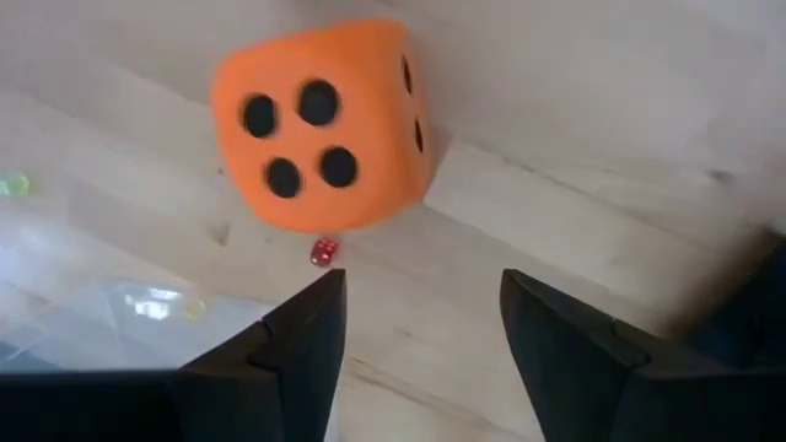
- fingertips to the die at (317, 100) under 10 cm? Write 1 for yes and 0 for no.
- 1
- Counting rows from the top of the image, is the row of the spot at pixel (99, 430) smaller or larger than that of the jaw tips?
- larger
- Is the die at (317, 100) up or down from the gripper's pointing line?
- up
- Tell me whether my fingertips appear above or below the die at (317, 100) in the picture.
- below
